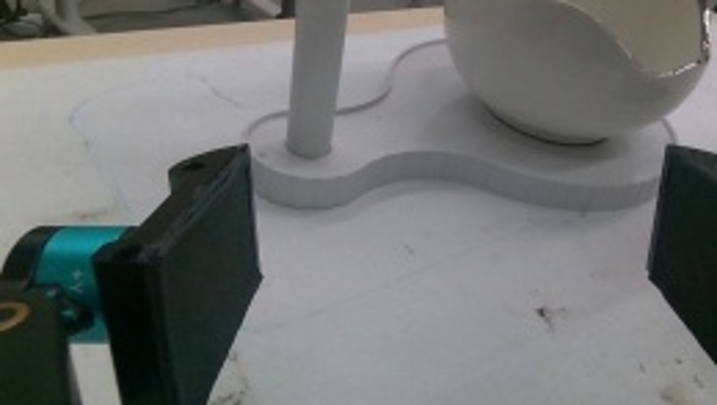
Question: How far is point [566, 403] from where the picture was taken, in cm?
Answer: 19.5 cm from the camera.

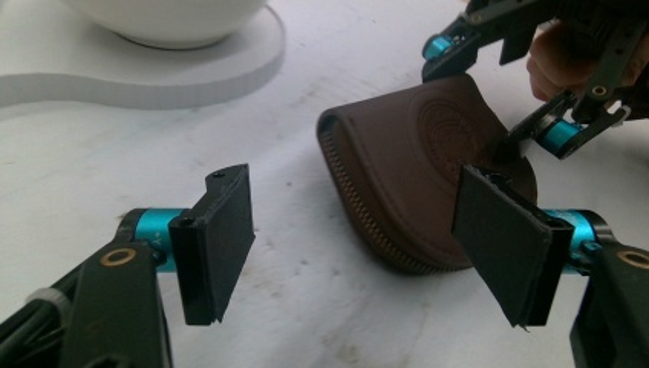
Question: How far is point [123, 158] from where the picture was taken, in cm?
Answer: 15.6 cm from the camera.

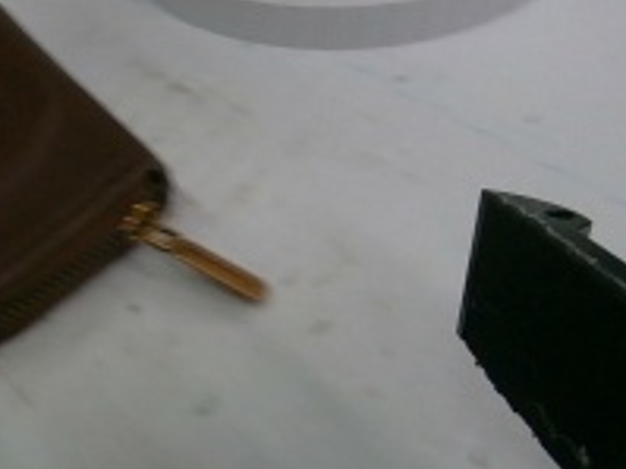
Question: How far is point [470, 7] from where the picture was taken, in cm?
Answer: 22.1 cm from the camera.

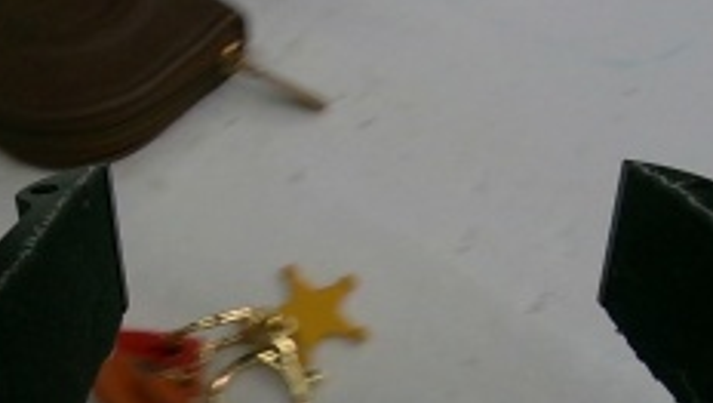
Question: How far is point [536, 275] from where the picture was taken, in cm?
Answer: 18.9 cm from the camera.

